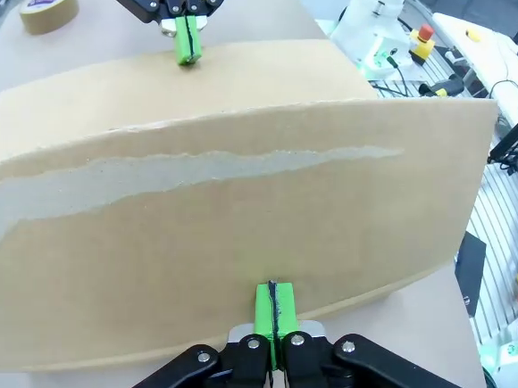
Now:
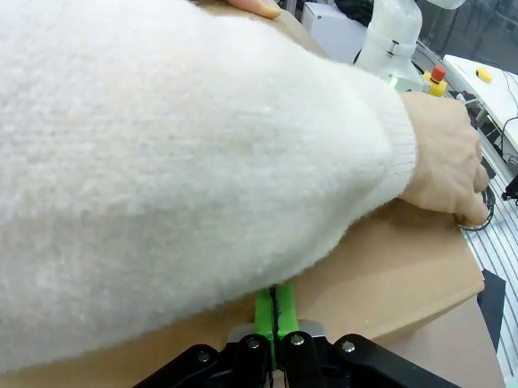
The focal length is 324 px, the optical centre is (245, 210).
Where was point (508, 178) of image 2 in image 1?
[495, 142]
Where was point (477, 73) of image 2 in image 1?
[467, 33]
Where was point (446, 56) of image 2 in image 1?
[435, 14]
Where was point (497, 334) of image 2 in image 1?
[475, 296]
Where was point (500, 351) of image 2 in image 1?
[478, 312]
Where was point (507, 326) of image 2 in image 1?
[487, 288]
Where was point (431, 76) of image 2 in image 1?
[419, 34]
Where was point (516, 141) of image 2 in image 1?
[504, 104]
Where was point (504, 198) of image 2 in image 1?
[488, 162]
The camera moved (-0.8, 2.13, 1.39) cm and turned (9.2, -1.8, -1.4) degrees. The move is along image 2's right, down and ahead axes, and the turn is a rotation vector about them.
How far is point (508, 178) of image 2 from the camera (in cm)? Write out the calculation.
Match in image 1: (495, 142)
Lens distortion: too large to triangulate
Depth by eye ~ 62.1 cm
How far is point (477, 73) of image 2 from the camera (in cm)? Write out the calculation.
Match in image 1: (467, 33)
Lens distortion: too large to triangulate
Depth by eye ~ 78.1 cm
